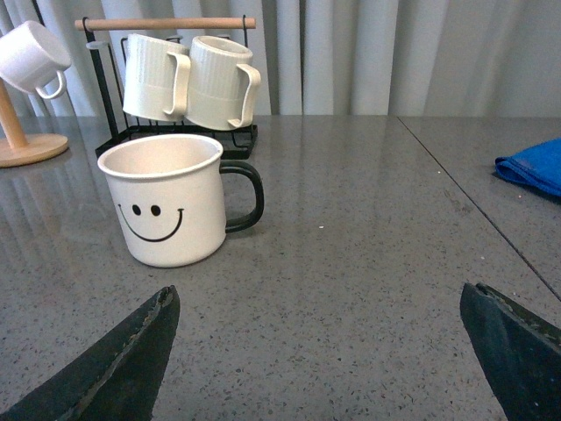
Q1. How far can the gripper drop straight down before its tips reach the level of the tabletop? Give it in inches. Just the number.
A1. 4.4

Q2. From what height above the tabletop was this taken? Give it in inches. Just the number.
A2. 7.1

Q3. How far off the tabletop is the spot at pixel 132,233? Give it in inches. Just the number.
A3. 1.4

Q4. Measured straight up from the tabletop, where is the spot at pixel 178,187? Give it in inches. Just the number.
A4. 3.0

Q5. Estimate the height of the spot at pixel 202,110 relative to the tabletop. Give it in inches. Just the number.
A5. 2.9

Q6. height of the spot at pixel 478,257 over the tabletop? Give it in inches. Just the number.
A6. 0.0

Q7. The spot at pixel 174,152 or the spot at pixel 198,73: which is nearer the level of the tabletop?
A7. spot at pixel 174,152

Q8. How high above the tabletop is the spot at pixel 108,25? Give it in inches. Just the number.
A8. 6.7

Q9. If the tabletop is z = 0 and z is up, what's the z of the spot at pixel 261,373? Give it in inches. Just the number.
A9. 0.0

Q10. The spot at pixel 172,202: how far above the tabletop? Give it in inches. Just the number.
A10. 2.5

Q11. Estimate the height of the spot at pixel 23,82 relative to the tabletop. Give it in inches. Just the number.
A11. 4.2

